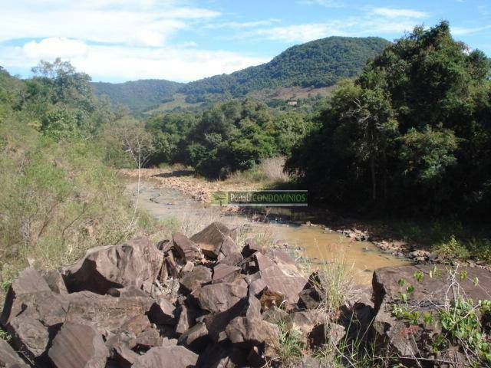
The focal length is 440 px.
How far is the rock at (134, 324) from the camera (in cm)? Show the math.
Edge pixels: (121, 331), (147, 317)
Real size ≈ 28.0 cm
Size in pixels = √((147 − 121)² + (331 − 317)²) = 30 px
Depth = focal length × real size / size in pixels = 440 × 28.0 / 30 = 410.7 cm
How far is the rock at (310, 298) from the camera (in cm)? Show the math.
Edge pixels: (298, 299), (323, 299)
Real size ≈ 22.7 cm
Size in pixels = 323 − 298 = 25 px
Depth = focal length × real size / size in pixels = 440 × 22.7 / 25 = 399.5 cm
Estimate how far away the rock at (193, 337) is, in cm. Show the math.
Edge pixels: (178, 344), (204, 322)
Real size ≈ 28.7 cm
Size in pixels = √((204 − 178)² + (344 − 322)²) = 34 px
Depth = focal length × real size / size in pixels = 440 × 28.7 / 34 = 371.4 cm
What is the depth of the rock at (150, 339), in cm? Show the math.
Edge pixels: (136, 339), (162, 339)
Real size ≈ 23.1 cm
Size in pixels = 162 − 136 = 26 px
Depth = focal length × real size / size in pixels = 440 × 23.1 / 26 = 390.9 cm
